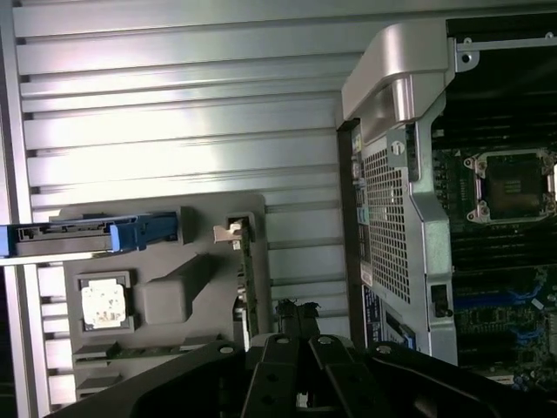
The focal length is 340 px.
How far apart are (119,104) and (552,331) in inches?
20.29

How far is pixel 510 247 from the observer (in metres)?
0.354

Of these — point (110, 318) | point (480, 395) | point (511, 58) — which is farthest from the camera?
point (110, 318)

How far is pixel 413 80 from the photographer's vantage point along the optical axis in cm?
20.4

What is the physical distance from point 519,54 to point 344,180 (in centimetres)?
17.4

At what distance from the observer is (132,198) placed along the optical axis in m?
0.367

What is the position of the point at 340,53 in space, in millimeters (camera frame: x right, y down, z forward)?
(67, -169, 361)

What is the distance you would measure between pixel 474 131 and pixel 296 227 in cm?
20.9

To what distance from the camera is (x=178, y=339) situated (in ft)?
1.197

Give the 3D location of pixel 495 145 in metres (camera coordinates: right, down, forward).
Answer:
(0.226, -0.070, 0.351)

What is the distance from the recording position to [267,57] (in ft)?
1.188

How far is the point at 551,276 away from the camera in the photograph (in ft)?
1.173

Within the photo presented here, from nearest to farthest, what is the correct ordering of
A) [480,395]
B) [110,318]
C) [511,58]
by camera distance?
[480,395]
[511,58]
[110,318]

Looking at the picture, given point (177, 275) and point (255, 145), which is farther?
point (255, 145)

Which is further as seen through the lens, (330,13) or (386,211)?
(330,13)

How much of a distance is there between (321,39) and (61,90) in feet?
0.932

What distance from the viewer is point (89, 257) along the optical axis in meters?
0.217

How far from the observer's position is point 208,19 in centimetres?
36.1

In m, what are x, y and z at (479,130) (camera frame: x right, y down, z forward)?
(0.208, -0.086, 0.350)

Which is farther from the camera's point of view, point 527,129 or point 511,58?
point 527,129

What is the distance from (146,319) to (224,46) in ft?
0.931

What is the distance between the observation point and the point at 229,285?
1.203 feet

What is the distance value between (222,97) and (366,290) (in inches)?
10.00
